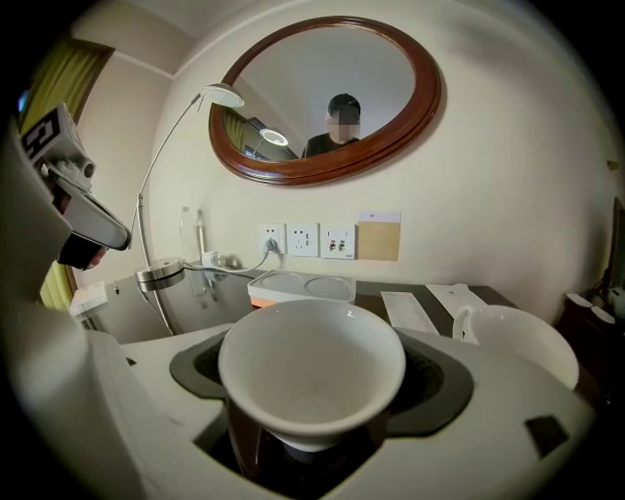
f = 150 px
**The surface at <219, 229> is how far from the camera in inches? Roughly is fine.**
About 19 inches

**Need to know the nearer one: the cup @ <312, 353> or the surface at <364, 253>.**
The cup @ <312, 353>

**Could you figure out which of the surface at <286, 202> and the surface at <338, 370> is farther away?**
The surface at <286, 202>

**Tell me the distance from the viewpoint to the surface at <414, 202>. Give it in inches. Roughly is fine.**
About 12 inches

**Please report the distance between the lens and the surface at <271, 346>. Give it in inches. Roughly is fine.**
About 3 inches

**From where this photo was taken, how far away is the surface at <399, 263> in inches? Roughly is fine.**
About 13 inches

